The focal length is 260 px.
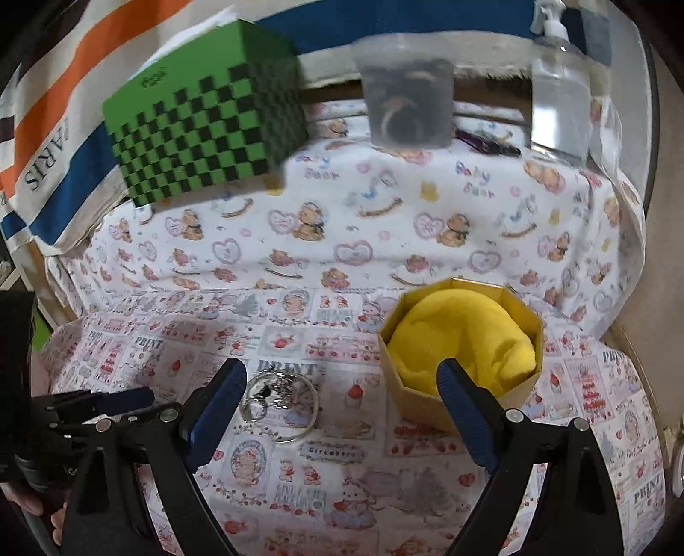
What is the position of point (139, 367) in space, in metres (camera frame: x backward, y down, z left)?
(-0.213, 0.086, 0.221)

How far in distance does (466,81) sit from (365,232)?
0.295 m

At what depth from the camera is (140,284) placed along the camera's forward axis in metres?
0.322

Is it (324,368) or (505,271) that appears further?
(505,271)

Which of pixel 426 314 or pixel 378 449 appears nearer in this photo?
pixel 378 449

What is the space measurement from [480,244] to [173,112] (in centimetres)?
29.8

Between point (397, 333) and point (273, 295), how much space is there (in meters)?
0.149

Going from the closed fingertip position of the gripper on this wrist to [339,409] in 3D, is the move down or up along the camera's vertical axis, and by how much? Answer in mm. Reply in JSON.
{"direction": "down", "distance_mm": 52}

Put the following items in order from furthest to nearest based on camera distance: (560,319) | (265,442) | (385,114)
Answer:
(560,319) → (385,114) → (265,442)

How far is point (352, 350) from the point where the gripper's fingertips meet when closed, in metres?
0.093

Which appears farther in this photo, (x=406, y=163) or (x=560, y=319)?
(x=560, y=319)

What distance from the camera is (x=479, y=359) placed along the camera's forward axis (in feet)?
0.558

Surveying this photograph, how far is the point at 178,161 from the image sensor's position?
0.176 m

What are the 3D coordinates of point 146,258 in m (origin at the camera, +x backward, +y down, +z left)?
(-0.283, -0.040, 0.265)

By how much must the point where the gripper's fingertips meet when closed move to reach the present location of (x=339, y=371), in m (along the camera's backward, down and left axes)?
(-0.076, 0.031, 0.004)

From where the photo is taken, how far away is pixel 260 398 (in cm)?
19.1

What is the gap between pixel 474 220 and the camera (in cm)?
20.5

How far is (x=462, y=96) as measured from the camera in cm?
23.3

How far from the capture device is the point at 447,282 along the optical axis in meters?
0.217

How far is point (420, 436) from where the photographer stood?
0.505 ft

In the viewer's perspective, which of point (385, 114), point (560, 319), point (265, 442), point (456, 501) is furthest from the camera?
point (560, 319)

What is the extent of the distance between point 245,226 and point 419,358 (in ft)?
0.639

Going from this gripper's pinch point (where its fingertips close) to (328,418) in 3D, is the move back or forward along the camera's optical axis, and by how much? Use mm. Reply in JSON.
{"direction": "forward", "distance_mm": 45}

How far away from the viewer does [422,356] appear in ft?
0.575

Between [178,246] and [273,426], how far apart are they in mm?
226

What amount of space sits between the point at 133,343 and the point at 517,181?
43.9 cm

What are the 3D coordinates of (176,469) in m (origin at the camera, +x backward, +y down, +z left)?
(-0.046, 0.047, 0.043)
